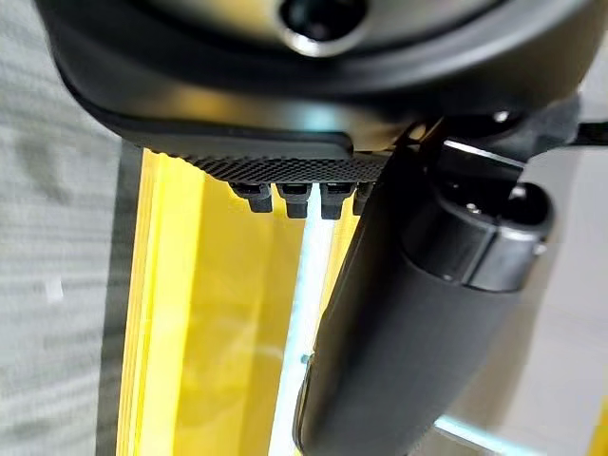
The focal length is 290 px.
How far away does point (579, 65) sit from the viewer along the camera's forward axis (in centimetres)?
4.4

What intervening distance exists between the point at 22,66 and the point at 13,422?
645 mm

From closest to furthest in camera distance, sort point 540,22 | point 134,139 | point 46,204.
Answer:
point 540,22 → point 134,139 → point 46,204

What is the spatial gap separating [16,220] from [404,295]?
696mm

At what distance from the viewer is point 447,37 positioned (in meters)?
0.040

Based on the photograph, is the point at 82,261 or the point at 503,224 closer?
the point at 503,224

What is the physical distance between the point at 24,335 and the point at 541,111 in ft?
2.565

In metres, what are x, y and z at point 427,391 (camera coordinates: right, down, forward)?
(0.026, 0.035, 0.068)

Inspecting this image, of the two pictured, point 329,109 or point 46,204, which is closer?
point 329,109

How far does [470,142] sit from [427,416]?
6.6 cm

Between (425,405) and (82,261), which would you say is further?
(82,261)

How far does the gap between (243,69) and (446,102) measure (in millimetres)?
33

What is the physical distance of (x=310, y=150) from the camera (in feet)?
0.203

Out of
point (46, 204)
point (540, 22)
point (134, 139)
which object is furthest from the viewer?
point (46, 204)

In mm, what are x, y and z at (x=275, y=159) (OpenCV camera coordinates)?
(-12, -24, 82)

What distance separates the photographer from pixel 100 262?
24.11 inches

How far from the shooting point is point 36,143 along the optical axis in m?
0.495

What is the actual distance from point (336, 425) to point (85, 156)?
692 mm

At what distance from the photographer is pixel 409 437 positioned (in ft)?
0.259

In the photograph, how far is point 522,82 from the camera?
0.143 ft

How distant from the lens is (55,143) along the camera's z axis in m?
0.515

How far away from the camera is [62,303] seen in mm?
571

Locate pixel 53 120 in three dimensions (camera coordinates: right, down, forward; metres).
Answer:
(-0.469, -0.222, 0.506)
